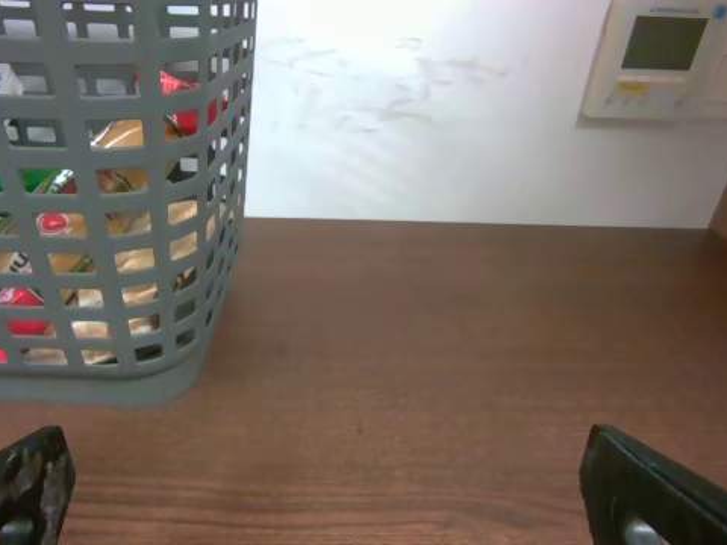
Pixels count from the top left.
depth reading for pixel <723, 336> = 457 mm
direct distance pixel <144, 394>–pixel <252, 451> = 86 mm
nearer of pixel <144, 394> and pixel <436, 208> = pixel <144, 394>
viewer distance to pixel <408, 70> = 548 mm
